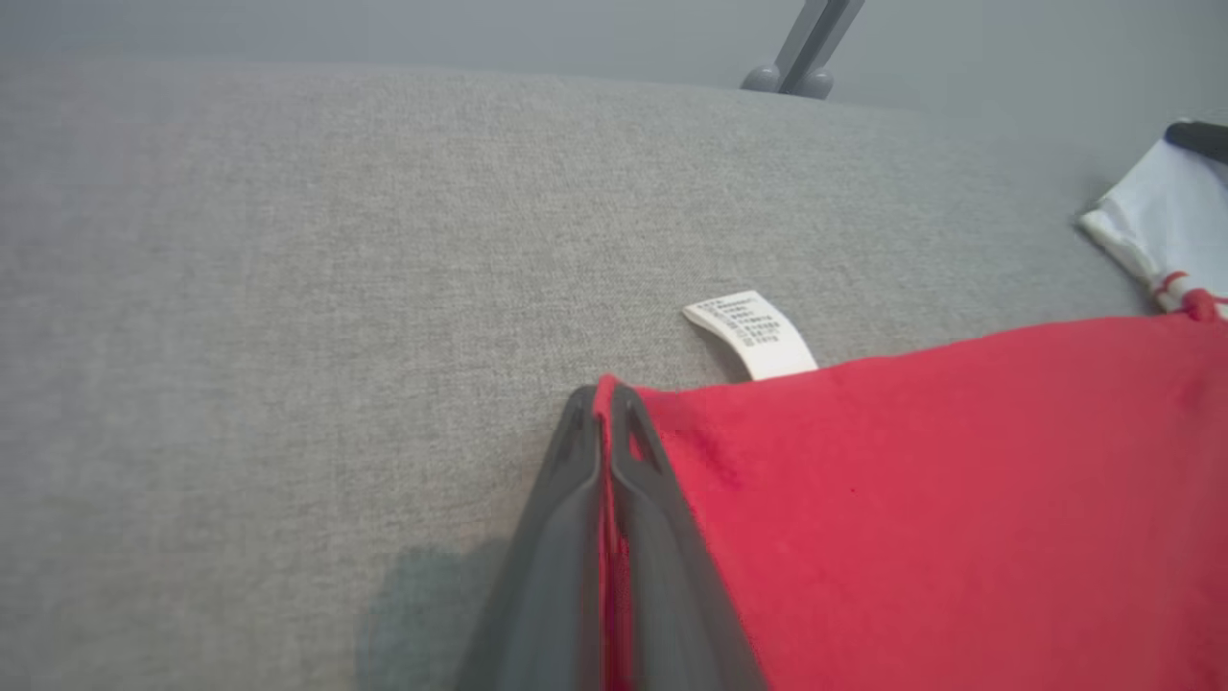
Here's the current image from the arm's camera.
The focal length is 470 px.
[INFO] the white label estimated length: 1.2 inches
